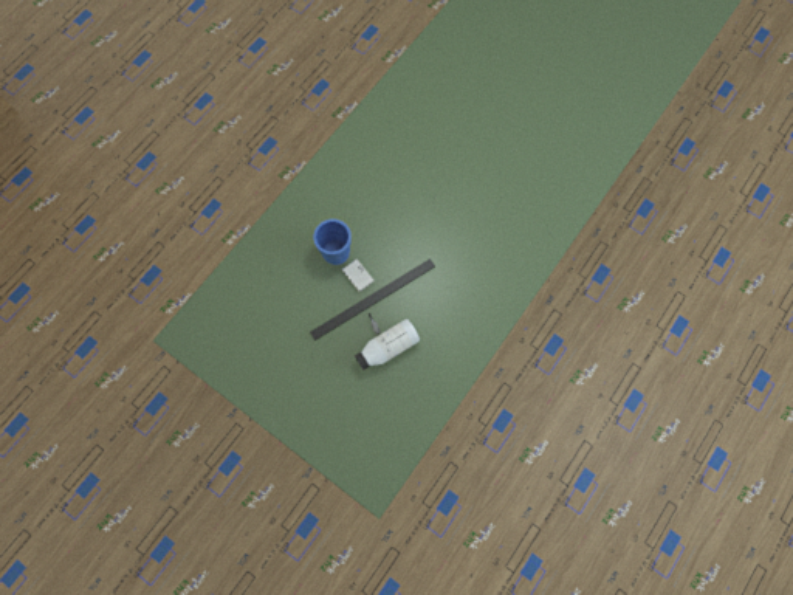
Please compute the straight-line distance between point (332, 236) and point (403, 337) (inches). 9.1
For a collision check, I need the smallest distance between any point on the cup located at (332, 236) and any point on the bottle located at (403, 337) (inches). 6.0
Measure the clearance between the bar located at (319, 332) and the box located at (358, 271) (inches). 0.6
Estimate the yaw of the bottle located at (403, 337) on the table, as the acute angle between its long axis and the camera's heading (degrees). 54
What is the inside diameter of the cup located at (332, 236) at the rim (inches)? 2.2
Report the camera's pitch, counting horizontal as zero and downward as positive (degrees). 74
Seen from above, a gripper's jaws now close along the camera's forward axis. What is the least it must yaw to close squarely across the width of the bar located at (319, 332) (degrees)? 33
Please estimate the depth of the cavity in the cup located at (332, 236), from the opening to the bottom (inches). 2.8
